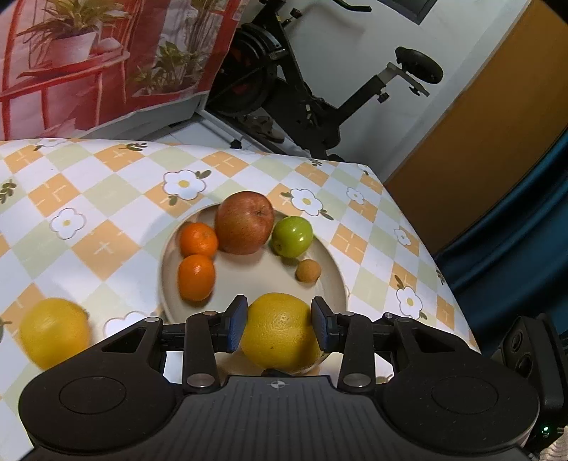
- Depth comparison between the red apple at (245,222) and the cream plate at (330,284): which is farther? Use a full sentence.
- Of the pair the red apple at (245,222) and the cream plate at (330,284), the one farther out is the cream plate.
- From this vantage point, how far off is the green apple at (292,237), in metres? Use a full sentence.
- The green apple at (292,237) lies at roughly 0.282 metres from the camera.
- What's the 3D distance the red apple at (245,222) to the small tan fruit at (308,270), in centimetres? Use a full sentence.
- Measured in 3D, the distance from the red apple at (245,222) to the small tan fruit at (308,270) is 9.0 centimetres.
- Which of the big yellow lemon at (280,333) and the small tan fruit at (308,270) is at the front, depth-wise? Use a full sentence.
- Out of the big yellow lemon at (280,333) and the small tan fruit at (308,270), closest to the camera is the big yellow lemon.
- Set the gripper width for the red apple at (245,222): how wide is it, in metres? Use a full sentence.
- Measured across, the red apple at (245,222) comes to 0.059 metres.
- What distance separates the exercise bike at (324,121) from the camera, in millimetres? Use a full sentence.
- From the viewpoint of this photo, the exercise bike at (324,121) is 1052 millimetres away.
